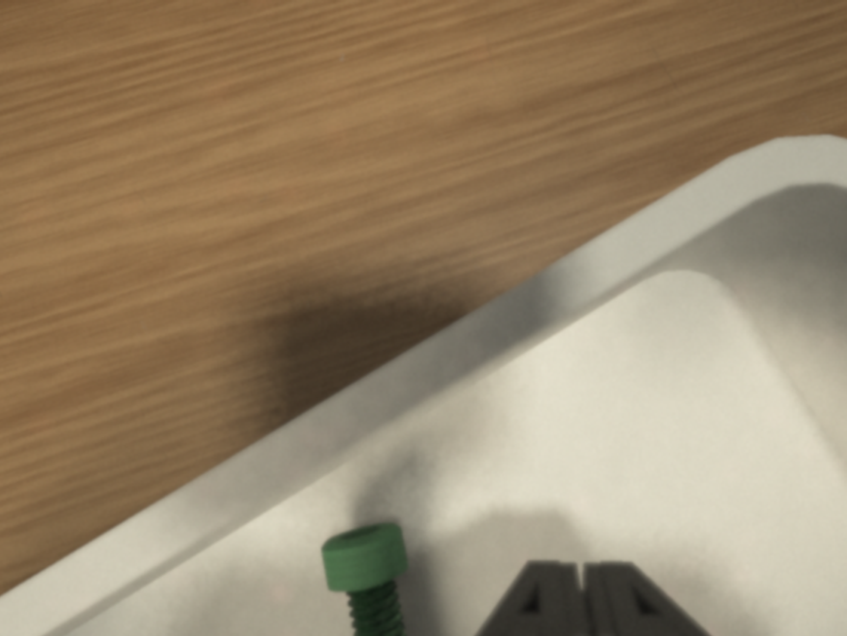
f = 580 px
distance from fingertips to the bolt, in meters? -> 0.043 m
distance from fingertips to pixel (697, 443), in meters? -> 0.052 m
distance from fingertips to pixel (268, 590), in meters? -> 0.069 m
